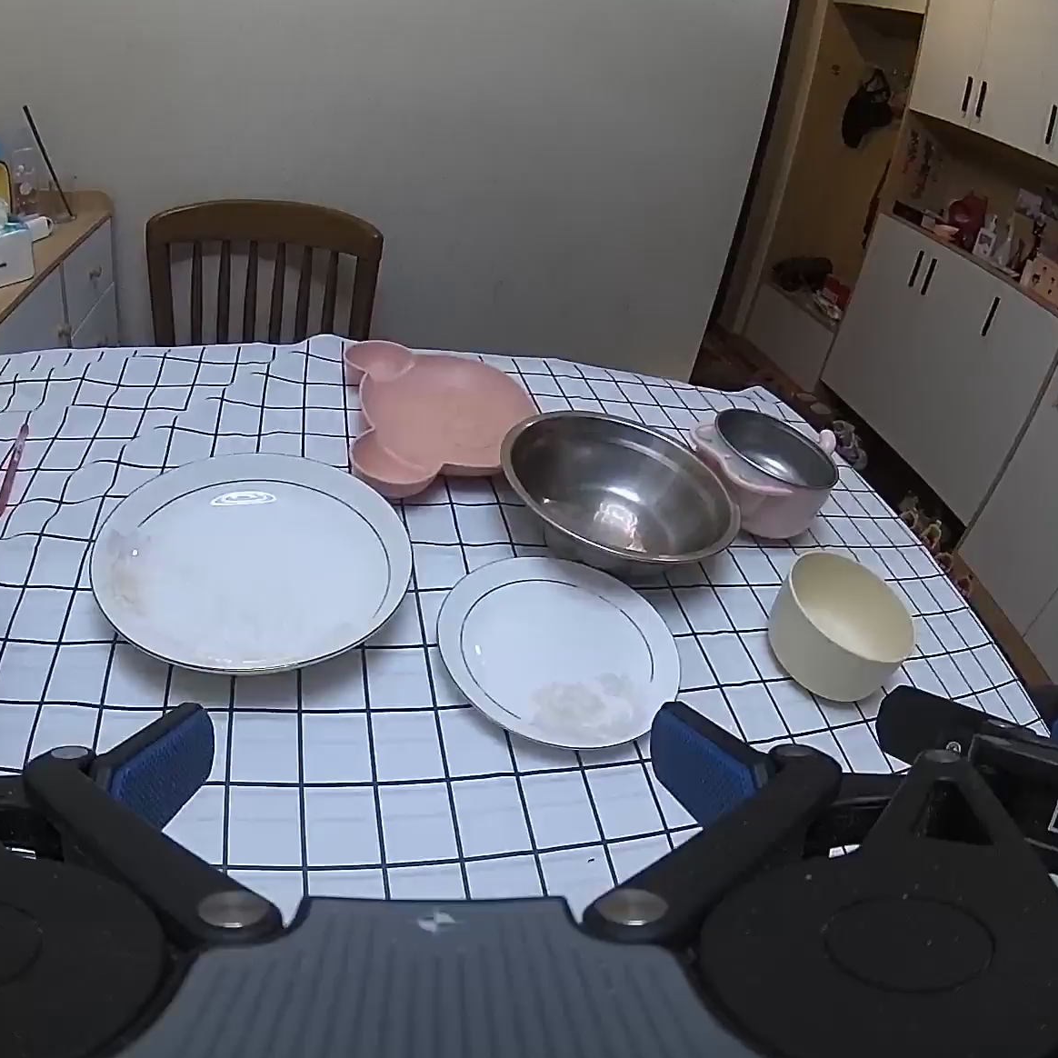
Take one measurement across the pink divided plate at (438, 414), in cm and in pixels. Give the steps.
Real size ≈ 15.9 cm
Edge pixels: (365, 420), (536, 410)
Size in the image = √((536 - 365)² + (420 - 410)²) = 171 px
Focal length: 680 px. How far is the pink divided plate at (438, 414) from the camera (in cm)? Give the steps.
Depth = focal length × real size / size in the image = 680 × 15.9 / 171 = 63.2 cm
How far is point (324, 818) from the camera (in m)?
0.326
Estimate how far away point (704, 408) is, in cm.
75.2
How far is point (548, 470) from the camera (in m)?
0.552
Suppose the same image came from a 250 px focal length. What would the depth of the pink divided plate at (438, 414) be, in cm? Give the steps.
Depth = focal length × real size / size in the image = 250 × 15.9 / 171 = 23.2 cm
